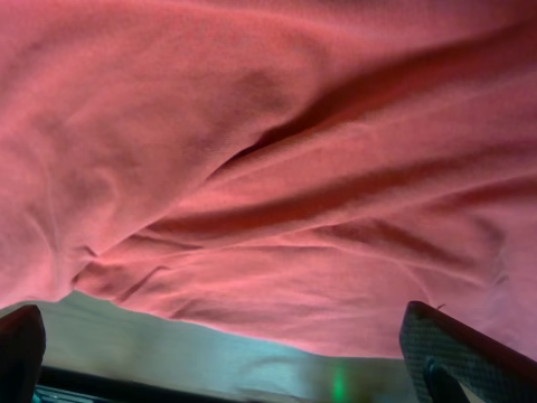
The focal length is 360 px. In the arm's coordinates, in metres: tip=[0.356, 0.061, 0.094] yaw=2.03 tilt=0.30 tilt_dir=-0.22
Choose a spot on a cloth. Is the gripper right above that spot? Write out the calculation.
Cloth: pixel (265, 168)
Where the gripper would land: (261, 141)
Gap right in the image ≈ 0.004 m
Gap up in the image ≈ -0.015 m
Image right, in the arm's axes = (cos(yaw), sin(yaw)) = (cos(2.03), sin(2.03)) = (-0.443, 0.896)
Image up, in the arm's axes = (-sin(yaw), cos(yaw)) = (-0.896, -0.443)
Move = gap right × image right + gap up × image up = 0.004 × (-0.443, 0.896) + (-0.015) × (-0.896, -0.443) = (0.012, 0.010) m
Target = tip + move = (0.356, 0.061) + (0.012, 0.010) = (0.368, 0.071) m
Length of the move = √(0.012² + 0.010²) = 0.016 m
Lined up (within 0.02 m)? 0.016 < 0.02, so yes
